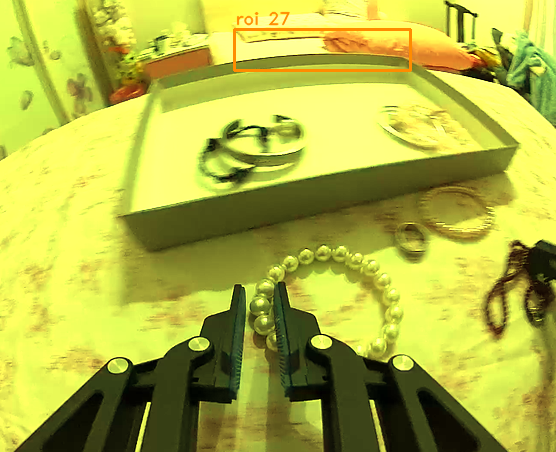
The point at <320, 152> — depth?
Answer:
roughly 19.4 cm
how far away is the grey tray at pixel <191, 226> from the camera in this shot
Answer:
roughly 13.5 cm
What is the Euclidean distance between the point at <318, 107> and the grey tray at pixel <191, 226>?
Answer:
roughly 17.6 cm
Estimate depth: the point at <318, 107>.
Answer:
roughly 23.8 cm
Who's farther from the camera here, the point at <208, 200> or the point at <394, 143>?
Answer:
the point at <394, 143>
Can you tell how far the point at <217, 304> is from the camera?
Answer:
roughly 12.6 cm
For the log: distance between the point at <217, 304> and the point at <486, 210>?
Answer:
roughly 20.2 cm
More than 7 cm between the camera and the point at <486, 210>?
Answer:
yes
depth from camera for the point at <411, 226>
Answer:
roughly 15.0 cm
